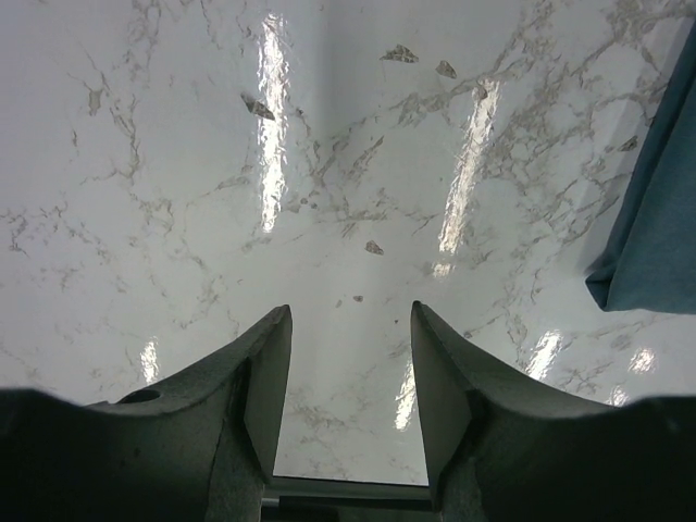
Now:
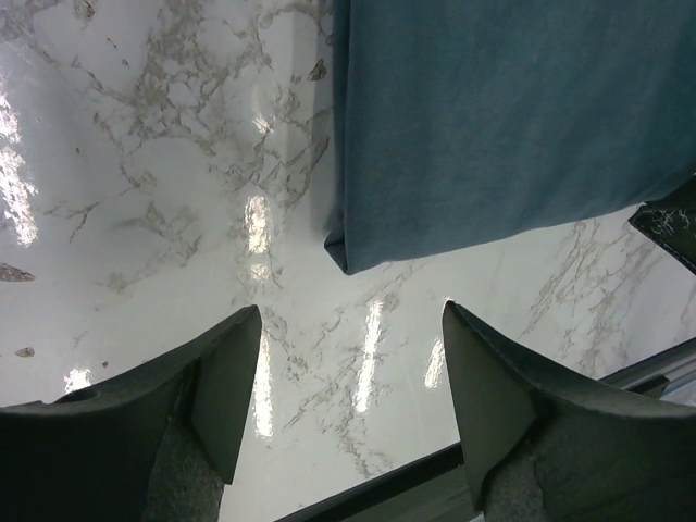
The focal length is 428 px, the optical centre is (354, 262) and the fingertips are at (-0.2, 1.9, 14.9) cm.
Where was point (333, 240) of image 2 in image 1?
[596, 279]
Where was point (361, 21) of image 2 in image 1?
[691, 115]
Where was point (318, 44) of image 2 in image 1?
[637, 124]
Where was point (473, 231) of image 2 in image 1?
out of view
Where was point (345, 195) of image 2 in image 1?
[624, 247]
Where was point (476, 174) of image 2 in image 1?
out of view
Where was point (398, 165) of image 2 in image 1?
[684, 235]
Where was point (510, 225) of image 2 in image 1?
out of view
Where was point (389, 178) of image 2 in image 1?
[671, 243]
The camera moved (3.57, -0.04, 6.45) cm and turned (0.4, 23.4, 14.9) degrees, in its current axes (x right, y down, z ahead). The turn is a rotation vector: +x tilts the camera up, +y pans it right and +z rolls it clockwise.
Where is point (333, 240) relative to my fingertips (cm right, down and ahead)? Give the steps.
In image 1: (596, 279)
Lens distortion: small
With the camera's turn undone = (596, 279) rotated by (-0.4, -23.4, -14.9) degrees = (398, 246)
Parallax in x = 398 - 333 = 65 px
Pixels from centre = 398 - 354 = 44 px
Depth = (focal length × move right - pixels from centre × move ahead) / parallax = (428 × 3.57 - 44 × 6.45) / 65 = (1527.96 - 283.8) / 65 = 1244.16 / 65 = 19.1 cm
Right of the camera = (x - centre x) × depth / focal length = (333 - 354) × 19.1 / 428 = -0.9 cm
Down from the camera = (y - centre y) × depth / focal length = (240 - 262) × 19.1 / 428 = -1.0 cm
Offset = (right, down, depth) - fingertips = (-0.9, -1.0, 19.1) - (-0.2, 1.9, 14.9) = (-0.7, -2.9, 4.2) cm
If I closed now, would that point be between the fingertips? no
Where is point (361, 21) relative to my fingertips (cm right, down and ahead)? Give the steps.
In image 1: (691, 115)
Lens distortion: small
With the camera's turn undone = (691, 115) rotated by (-0.4, -23.4, -14.9) degrees = (431, 96)
Parallax in y = 96 - 21 = 75 px
Pixels from centre = 96 - 262 = -166 px
Depth = (focal length × move down - pixels from centre × move ahead) / parallax = (428 × (-0.04) - (-166) × 6.45) / 75 = (-17.12 - (-1070.7)) / 75 = 1053.58 / 75 = 14.0 cm
Right of the camera = (x - centre x) × depth / focal length = (361 - 354) × 14.0 / 428 = 0.2 cm
Down from the camera = (y - centre y) × depth / focal length = (21 - 262) × 14.0 / 428 = -7.9 cm
Offset = (right, down, depth) - fingertips = (0.2, -7.9, 14.0) - (-0.2, 1.9, 14.9) = (0.4, -9.8, -0.9) cm
If I closed now, would that point be between the fingertips? no
